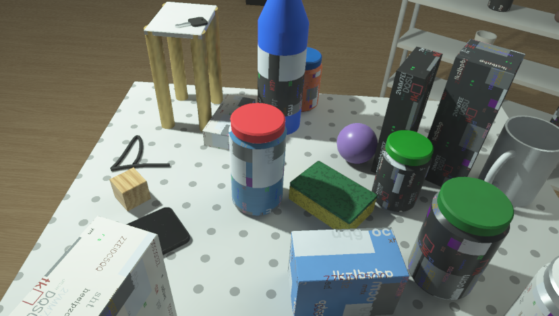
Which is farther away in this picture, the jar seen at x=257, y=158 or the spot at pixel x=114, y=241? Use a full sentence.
Between the jar seen at x=257, y=158 and the spot at pixel x=114, y=241, the more distant from the lens is the jar seen at x=257, y=158.
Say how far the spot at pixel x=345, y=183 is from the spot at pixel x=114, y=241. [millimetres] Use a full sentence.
The actual distance between the spot at pixel x=345, y=183 and the spot at pixel x=114, y=241 is close to 329 mm.
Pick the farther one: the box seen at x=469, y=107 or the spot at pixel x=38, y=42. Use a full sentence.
Depth comparison of the box seen at x=469, y=107 and the spot at pixel x=38, y=42: the farther is the spot at pixel x=38, y=42.
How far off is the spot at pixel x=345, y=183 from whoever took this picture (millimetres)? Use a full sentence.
The z-distance from the camera to the spot at pixel x=345, y=183 is 582 mm.
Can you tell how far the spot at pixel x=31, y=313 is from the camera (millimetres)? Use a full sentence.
As far as I can tell, the spot at pixel x=31, y=313 is 300 mm from the camera.
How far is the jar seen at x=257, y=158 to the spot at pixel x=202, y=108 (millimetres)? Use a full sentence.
Going straight from the jar seen at x=257, y=158 to the spot at pixel x=202, y=108 covers 220 mm.
